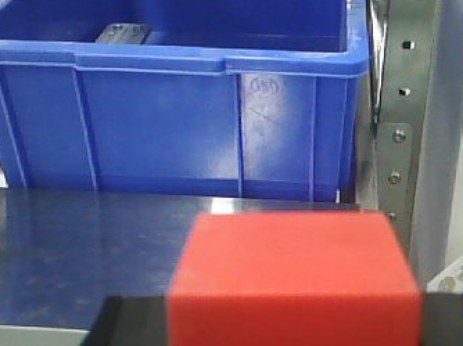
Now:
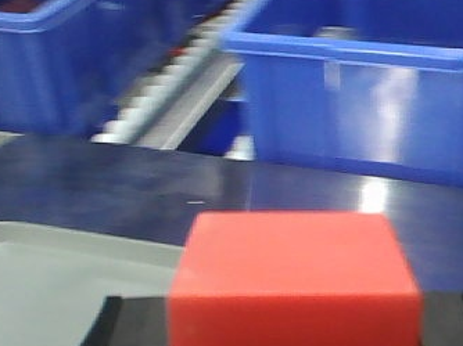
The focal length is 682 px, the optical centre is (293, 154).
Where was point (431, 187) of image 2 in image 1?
[208, 201]
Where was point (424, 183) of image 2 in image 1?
[201, 197]
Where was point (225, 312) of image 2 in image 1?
moved
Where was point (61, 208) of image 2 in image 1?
out of view
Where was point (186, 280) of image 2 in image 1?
on the gripper
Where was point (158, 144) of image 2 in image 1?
out of view
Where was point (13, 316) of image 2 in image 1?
out of view
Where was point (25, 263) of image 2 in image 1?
out of view
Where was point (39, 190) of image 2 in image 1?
out of view
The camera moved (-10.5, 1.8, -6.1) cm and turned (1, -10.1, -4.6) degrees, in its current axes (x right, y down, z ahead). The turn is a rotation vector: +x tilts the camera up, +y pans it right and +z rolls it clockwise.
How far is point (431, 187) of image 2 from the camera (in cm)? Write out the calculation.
Same point in image 1: (208, 201)
Lens distortion: small
Without the rotation = (208, 201) rotated by (-1, 10.1, 4.6) degrees = (325, 211)
Shift in x = 325 - 431 = -106 px
Pixels from centre = 325 - 293 = 32 px
Depth = (focal length * move right - pixels from centre * move ahead) / shift = (682 * (-10.5) - 32 * (-6.1)) / (-106) = (-7161 - (-195.2)) / (-106) = -6965.8 / (-106) = 65.7 cm
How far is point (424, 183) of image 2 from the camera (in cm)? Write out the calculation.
Same point in image 1: (201, 197)
Lens distortion: small
Without the rotation = (201, 197) rotated by (-1, 10.1, 4.6) degrees = (318, 206)
Shift in x = 318 - 424 = -106 px
Pixels from centre = 318 - 293 = 25 px
Depth = (focal length * move right - pixels from centre * move ahead) / shift = (682 * (-10.5) - 25 * (-6.1)) / (-106) = (-7161 - (-152.5)) / (-106) = -7008.5 / (-106) = 66.1 cm
